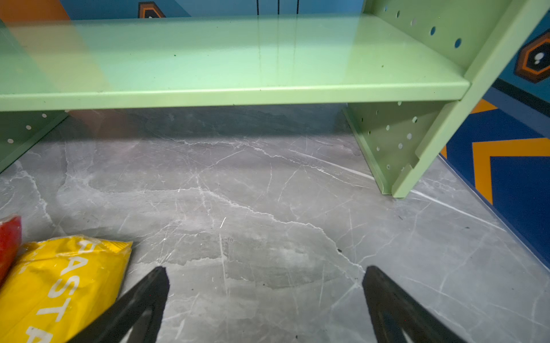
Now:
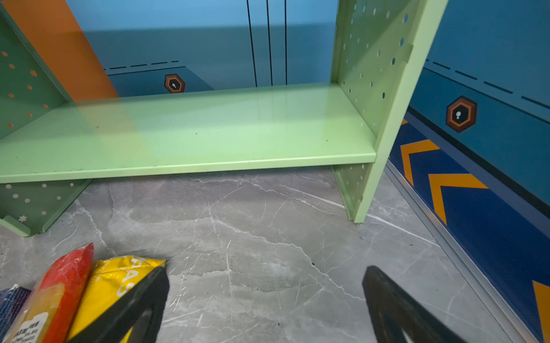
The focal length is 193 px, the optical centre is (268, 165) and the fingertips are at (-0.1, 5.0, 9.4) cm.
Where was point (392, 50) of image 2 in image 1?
out of view
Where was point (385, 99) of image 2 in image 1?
out of view
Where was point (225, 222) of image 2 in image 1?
[217, 194]
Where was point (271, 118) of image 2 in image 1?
[278, 42]
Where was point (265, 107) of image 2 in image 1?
[268, 31]
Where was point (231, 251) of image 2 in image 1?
[227, 232]
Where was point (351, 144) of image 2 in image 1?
[423, 70]
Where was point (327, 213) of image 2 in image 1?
[353, 186]
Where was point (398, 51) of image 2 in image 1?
out of view
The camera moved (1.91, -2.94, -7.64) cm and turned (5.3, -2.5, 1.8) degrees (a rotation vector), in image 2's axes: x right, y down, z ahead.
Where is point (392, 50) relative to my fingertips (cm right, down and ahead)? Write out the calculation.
In image 1: out of view, so can't triangulate
Depth by eye ≈ 17.6 cm
Right of the camera ≈ 11.3 cm
Down from the camera ≈ -9.8 cm
From the fingertips = (right, down, depth) − fingertips = (11.3, -9.8, 17.6) − (-0.1, 5.0, 9.4) = (11.4, -14.8, 8.2) cm
Would closing now pinch that exact spot? no
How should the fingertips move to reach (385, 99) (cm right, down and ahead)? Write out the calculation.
In image 1: out of view, so can't triangulate
Depth by eye ≈ 19.1 cm
Right of the camera ≈ 11.7 cm
Down from the camera ≈ -6.1 cm
From the fingertips = (right, down, depth) − fingertips = (11.7, -6.1, 19.1) − (-0.1, 5.0, 9.4) = (11.8, -11.1, 9.7) cm
Would closing now pinch that exact spot? no
